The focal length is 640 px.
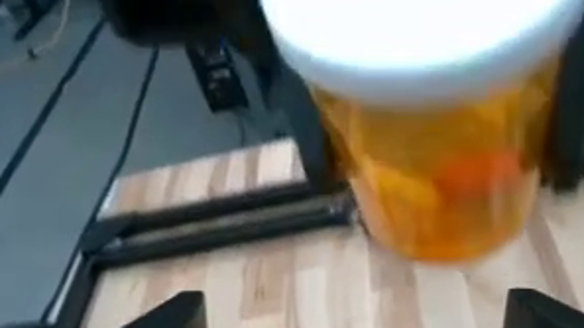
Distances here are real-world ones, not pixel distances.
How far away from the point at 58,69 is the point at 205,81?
5.259 feet

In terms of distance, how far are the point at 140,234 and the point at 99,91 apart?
2777mm

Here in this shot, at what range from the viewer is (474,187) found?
0.344 ft

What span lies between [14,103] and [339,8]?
12.532 ft

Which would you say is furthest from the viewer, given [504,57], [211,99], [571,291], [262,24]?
[211,99]

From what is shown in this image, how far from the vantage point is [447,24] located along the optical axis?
0.082 m

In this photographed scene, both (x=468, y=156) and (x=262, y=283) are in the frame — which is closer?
(x=468, y=156)

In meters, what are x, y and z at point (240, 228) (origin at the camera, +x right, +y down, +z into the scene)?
(-0.057, 0.073, 0.710)

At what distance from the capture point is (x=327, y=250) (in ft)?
2.167

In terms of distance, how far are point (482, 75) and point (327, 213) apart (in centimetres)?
60.8

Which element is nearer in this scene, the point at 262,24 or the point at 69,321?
the point at 262,24

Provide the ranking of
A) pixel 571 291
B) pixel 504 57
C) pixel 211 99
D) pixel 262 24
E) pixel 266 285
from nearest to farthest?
pixel 504 57
pixel 262 24
pixel 571 291
pixel 266 285
pixel 211 99

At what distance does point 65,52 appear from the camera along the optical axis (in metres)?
4.009

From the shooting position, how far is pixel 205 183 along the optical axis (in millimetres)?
813

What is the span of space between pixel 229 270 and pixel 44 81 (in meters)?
3.357

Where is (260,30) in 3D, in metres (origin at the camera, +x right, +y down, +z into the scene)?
(-0.008, -0.035, 0.170)

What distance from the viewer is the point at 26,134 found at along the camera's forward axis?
3.191 meters

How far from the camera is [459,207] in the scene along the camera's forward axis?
4.29 inches

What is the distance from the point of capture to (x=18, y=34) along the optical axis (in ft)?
15.043

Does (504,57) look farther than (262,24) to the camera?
No

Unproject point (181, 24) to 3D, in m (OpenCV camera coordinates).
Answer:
(-0.032, -0.041, 0.190)

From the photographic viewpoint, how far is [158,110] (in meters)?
2.984

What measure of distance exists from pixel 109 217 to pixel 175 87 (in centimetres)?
240.6
